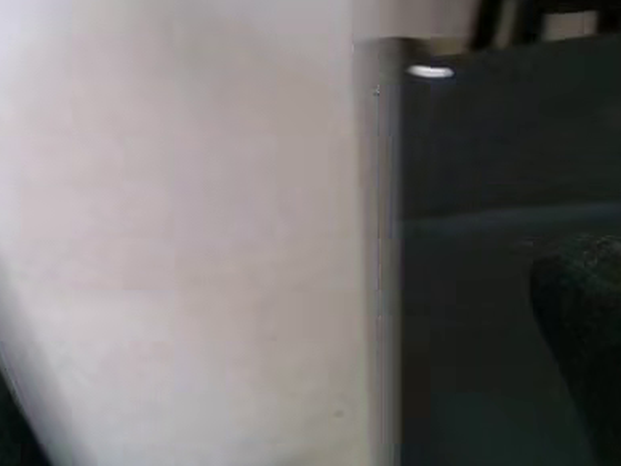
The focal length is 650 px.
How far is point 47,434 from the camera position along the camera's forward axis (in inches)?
2.66

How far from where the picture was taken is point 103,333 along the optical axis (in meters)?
0.060

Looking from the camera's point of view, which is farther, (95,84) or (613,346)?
(613,346)

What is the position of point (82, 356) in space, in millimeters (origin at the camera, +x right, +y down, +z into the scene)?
(-22, 12, 61)

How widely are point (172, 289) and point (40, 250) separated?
1.2 cm

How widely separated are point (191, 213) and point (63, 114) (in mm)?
14

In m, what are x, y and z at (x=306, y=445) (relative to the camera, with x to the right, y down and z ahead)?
(0.000, 0.021, 0.065)

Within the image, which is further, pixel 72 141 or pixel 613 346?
pixel 613 346

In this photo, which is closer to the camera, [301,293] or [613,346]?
[301,293]

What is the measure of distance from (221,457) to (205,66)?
0.040 m

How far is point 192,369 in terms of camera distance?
0.062 metres

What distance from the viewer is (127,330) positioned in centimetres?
6.0

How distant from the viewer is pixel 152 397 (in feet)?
0.209

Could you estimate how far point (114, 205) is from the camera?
0.056 meters

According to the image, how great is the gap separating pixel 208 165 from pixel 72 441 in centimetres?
3.5

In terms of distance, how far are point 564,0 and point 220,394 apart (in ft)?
2.963

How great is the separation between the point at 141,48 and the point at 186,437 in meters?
0.039

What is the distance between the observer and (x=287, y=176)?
0.176 feet

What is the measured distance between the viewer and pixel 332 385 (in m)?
0.061

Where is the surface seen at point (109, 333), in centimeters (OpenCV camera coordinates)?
(-1.9, 0.9, 6.0)

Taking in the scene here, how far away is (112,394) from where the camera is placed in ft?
0.210
